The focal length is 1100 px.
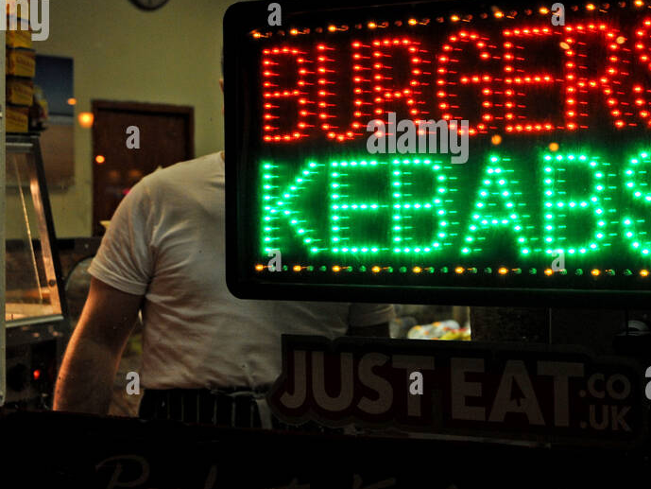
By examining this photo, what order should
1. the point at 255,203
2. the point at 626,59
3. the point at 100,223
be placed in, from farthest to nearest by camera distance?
the point at 100,223 > the point at 255,203 > the point at 626,59

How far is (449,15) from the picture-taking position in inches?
64.8

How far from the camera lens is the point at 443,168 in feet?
5.38

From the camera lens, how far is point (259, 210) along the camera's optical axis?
1804 mm

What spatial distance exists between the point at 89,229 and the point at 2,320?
16.4 ft

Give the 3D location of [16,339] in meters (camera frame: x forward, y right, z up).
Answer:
(3.86, -1.05, -0.32)

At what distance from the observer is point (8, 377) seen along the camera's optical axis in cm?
383

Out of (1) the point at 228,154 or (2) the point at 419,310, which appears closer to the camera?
(1) the point at 228,154

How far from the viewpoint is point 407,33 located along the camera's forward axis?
1679mm

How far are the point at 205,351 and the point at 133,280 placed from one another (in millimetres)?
304

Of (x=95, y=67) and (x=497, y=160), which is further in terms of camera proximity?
(x=95, y=67)

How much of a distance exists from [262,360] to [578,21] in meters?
1.11

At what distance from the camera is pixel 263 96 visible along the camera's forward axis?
179 centimetres

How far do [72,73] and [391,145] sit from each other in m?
6.17

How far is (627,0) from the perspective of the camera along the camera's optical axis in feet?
4.97

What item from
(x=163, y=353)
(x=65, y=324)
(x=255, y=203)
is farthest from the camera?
(x=65, y=324)

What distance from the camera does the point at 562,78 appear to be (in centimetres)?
156

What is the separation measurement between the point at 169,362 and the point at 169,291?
0.17m

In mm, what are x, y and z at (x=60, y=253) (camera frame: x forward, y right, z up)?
(4769, -1118, -33)

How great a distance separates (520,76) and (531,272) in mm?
292

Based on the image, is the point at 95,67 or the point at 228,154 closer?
the point at 228,154

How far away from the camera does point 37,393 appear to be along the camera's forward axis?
3.93 metres

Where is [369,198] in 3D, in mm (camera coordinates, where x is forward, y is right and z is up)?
(1710, 69, 72)
